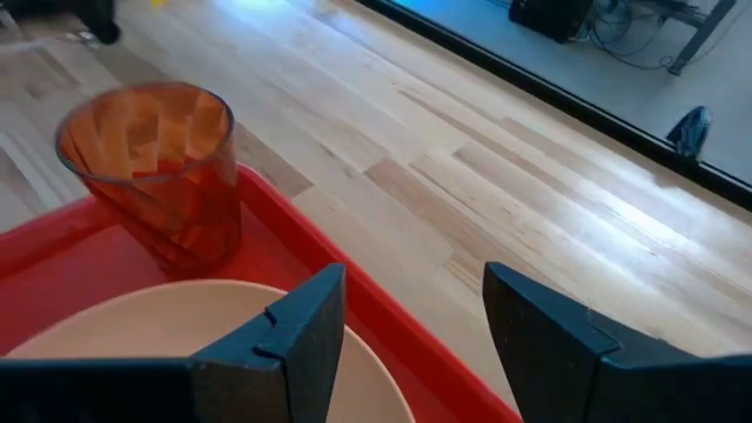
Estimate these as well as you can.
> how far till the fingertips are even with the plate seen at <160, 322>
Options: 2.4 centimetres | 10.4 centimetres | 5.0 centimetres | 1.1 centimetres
10.4 centimetres
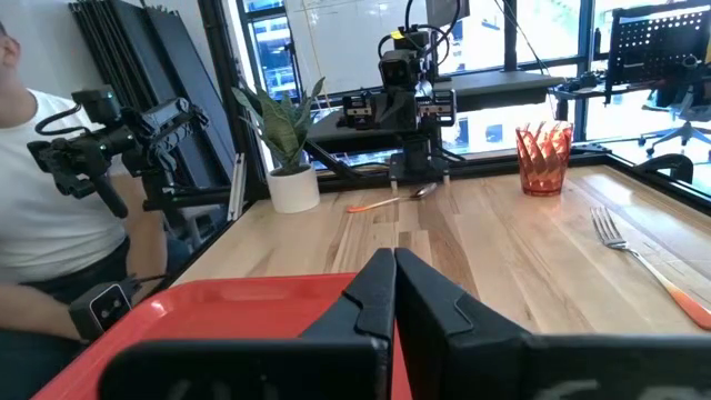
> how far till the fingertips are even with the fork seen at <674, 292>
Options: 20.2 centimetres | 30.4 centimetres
20.2 centimetres
